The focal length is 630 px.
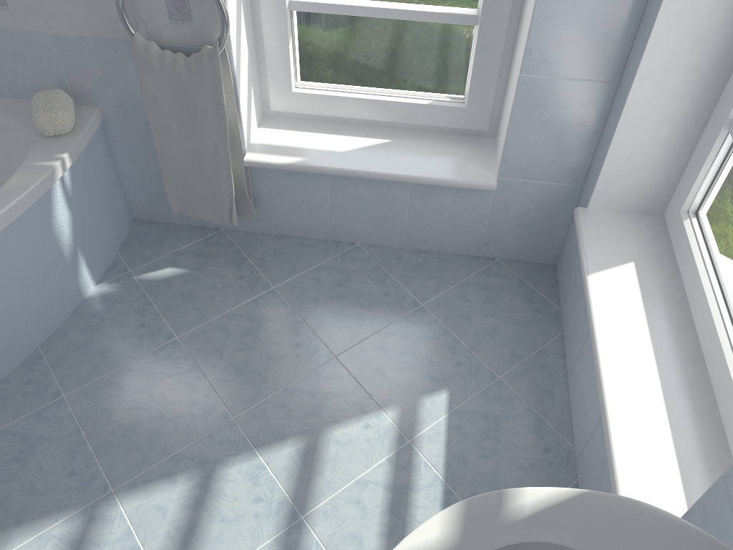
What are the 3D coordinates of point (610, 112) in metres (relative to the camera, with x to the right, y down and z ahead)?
(0.64, -0.42, 1.66)

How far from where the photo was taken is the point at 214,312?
193cm

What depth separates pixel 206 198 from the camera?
1.99m

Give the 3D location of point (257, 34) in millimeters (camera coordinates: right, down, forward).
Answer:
(-322, -711, 1875)

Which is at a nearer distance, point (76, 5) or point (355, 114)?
point (76, 5)

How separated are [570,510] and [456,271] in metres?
1.43

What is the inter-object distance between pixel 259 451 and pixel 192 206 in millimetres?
838

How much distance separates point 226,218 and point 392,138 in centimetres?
59

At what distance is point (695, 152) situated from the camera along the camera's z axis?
5.16 ft

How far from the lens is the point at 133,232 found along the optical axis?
2166 millimetres

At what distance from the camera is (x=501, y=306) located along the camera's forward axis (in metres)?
1.98

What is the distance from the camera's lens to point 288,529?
149 cm

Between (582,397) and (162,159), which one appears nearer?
(582,397)

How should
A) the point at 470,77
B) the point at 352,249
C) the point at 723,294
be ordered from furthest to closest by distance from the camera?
the point at 352,249
the point at 470,77
the point at 723,294

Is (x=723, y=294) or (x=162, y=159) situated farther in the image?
(x=162, y=159)

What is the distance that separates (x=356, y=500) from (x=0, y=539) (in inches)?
32.4

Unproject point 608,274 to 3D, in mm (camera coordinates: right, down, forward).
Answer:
(617, -1, 1616)

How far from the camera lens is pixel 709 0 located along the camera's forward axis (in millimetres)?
1352

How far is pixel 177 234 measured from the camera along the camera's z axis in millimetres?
2166

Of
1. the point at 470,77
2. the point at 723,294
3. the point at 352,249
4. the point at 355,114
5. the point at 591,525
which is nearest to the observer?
the point at 591,525

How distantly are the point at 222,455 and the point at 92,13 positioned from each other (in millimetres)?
1201

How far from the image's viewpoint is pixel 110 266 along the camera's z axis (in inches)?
81.0

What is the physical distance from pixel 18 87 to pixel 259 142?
71 cm
